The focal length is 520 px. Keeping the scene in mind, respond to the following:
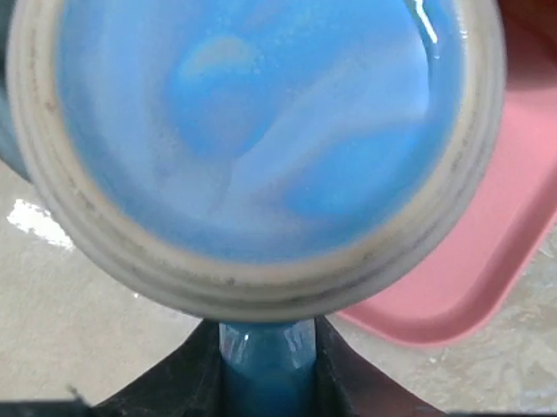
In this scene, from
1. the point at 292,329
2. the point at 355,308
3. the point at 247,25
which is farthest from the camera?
the point at 355,308

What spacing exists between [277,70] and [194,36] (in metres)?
0.012

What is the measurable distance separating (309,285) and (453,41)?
0.042 metres

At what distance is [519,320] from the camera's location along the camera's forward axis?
22.1cm

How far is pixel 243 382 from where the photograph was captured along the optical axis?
9.8cm

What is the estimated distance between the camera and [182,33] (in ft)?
0.242

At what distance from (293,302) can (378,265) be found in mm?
14

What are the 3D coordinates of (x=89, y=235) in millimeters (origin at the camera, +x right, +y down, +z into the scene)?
(-28, 4, 76)

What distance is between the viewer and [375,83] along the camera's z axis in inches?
2.99

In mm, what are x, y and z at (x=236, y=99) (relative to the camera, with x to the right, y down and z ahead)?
(-6, -15, 74)

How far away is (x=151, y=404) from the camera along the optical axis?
2.96 inches

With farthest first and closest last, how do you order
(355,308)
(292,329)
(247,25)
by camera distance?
(355,308), (292,329), (247,25)

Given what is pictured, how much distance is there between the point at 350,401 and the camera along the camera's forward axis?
7.6cm

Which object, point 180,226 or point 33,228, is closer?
point 180,226

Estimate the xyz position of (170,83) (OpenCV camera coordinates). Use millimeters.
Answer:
(-15, -17, 74)

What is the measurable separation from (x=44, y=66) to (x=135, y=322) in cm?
16.2

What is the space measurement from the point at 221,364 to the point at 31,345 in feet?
0.524

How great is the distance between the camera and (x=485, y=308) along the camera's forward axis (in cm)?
20.9

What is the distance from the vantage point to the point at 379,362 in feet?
0.732

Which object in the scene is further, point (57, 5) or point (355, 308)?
point (355, 308)

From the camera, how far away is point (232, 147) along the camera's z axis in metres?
0.075

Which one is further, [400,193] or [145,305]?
[145,305]
